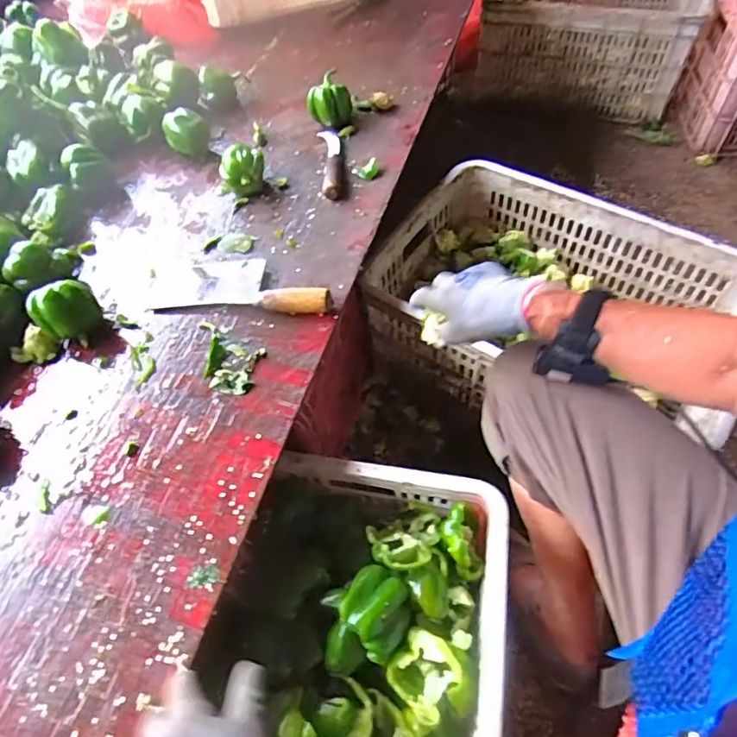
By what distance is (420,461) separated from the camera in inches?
39.23

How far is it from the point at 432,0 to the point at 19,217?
0.870 m

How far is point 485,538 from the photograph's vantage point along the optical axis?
2.019ft

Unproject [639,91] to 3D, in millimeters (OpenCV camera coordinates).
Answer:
(674, -692, 1297)

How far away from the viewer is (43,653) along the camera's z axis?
48.6cm

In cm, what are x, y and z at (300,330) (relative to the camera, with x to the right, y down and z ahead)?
(-8.5, -4.7, 65.2)

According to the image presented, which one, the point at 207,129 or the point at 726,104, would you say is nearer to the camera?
the point at 207,129

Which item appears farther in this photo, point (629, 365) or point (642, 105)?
point (642, 105)

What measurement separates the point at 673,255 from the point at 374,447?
0.588 metres

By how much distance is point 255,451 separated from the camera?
22.66 inches

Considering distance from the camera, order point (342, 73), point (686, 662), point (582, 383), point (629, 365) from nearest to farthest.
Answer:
point (686, 662) < point (629, 365) < point (582, 383) < point (342, 73)

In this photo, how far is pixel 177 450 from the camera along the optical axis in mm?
586

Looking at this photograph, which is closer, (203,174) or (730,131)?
(203,174)

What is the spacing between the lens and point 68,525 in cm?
54.6

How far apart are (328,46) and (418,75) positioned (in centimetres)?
28.0

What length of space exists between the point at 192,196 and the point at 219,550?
55.2 centimetres

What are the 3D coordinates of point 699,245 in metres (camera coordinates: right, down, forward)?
(0.488, -0.181, 0.767)

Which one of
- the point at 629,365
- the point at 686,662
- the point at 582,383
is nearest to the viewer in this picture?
the point at 686,662

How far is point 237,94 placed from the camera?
0.923 meters

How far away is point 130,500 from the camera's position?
555 millimetres

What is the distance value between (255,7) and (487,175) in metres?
0.614

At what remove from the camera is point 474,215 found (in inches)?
38.38

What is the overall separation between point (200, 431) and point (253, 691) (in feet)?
0.928
